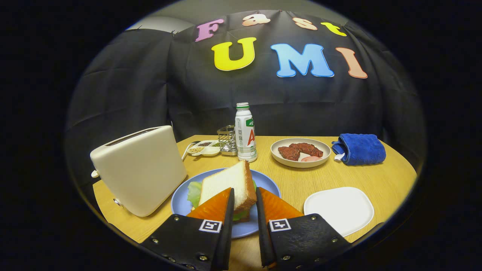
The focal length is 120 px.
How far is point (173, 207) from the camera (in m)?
0.14
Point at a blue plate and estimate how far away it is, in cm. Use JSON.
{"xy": [248, 227], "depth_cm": 12.8}
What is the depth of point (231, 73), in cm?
62.7
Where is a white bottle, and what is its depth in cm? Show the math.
Pixel: (243, 119)
Edge pixels: (235, 133), (254, 131)
Apparent size = sqrt((254 - 235)^2 + (133 - 131)^2) = 19 px
Actual size ≈ 5.4 cm
Distance from the camera = focal length * actual size / apparent size = 120 * 5.4 / 19 = 34.1 cm
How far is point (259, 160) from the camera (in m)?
0.39
